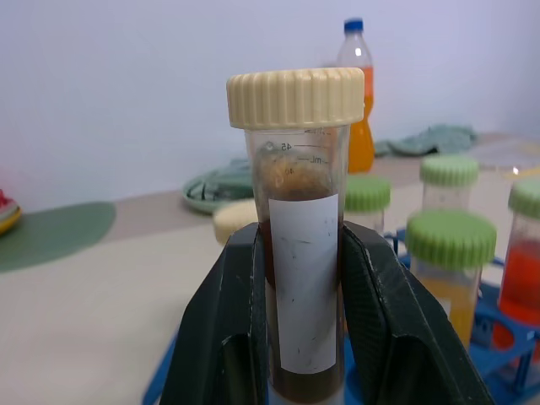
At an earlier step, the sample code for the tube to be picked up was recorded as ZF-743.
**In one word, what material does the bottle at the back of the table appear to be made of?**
Plastic

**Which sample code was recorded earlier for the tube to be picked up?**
The recorded sample code was ZF-743.

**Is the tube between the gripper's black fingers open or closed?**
Closed with a cap

**Pixel (421, 264) and the upright test tube located at (305, 211): distance (cm)?**
Close to 8.5 centimeters.

**the depth at pixel (421, 264) (cm)?**
About 14.2 centimeters.

**farther from camera: pixel (200, 186) than the upright test tube located at (305, 211)? Reply YES or NO.**
YES

**Check which of pixel (336, 129) and pixel (206, 186) is farther from the camera.**
I think pixel (206, 186).

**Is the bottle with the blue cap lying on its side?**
No, the bottle with the blue cap is standing upright.

